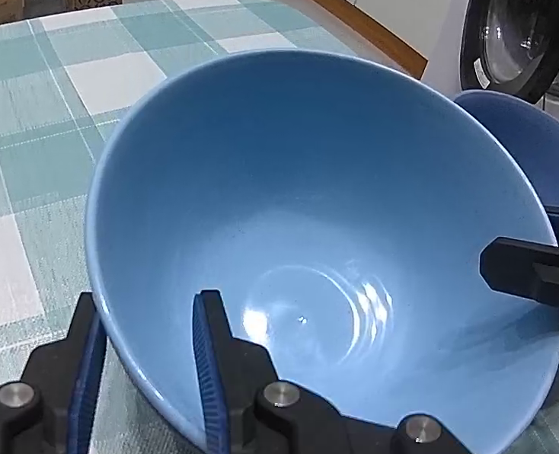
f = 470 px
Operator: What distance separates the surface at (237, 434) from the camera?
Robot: Approx. 0.077 meters.
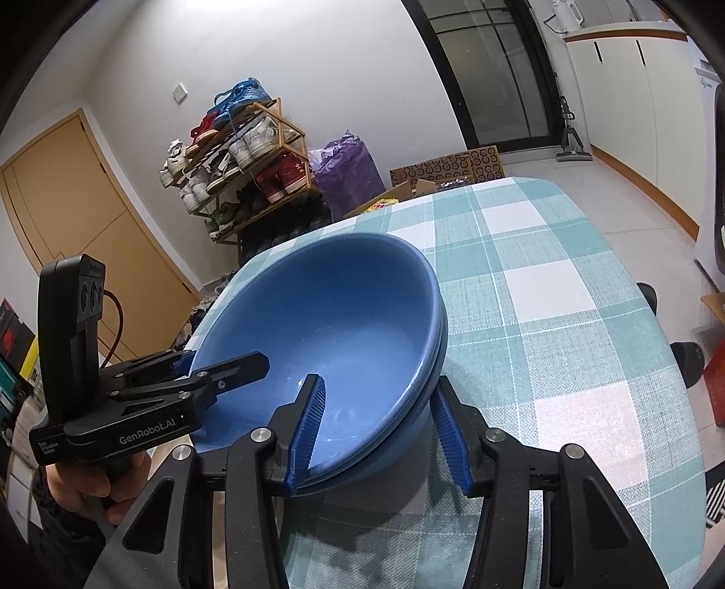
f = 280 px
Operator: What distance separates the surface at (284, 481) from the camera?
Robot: Approx. 0.062 meters.
